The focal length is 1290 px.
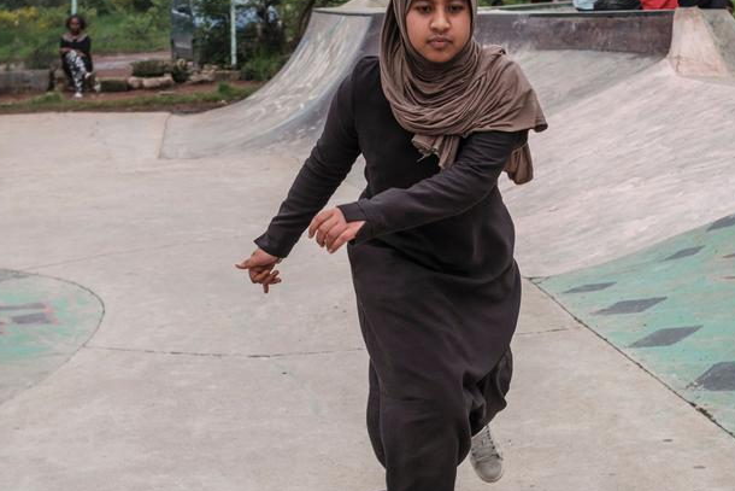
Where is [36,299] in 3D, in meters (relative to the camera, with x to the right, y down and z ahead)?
(-1.77, 0.29, 6.84)

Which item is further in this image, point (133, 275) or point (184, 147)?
point (184, 147)

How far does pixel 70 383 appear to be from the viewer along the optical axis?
5390 mm

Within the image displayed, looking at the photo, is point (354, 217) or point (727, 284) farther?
point (727, 284)

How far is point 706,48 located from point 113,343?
5.53 metres

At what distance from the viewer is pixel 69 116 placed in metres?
16.3

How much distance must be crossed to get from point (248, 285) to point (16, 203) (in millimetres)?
3665

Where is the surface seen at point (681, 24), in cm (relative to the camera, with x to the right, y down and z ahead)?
(236, -166, 981)

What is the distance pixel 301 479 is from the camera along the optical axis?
4.17m

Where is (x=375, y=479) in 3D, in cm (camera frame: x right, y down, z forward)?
(3, 76, 416)

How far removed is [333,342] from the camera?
19.2 feet

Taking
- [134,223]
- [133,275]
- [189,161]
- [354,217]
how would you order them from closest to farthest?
[354,217] < [133,275] < [134,223] < [189,161]

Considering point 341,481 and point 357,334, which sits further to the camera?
point 357,334

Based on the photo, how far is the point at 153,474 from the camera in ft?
14.0

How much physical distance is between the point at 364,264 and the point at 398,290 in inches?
4.4

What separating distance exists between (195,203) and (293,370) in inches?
184

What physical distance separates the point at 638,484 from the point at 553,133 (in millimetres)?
5983

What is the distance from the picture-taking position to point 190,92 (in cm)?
1834

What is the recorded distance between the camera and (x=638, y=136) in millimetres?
8719

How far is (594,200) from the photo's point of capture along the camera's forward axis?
792 cm

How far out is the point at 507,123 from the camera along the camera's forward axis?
2945 millimetres

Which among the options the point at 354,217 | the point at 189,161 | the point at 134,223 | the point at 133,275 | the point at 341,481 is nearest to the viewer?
the point at 354,217

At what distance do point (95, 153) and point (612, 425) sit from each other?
9392 millimetres
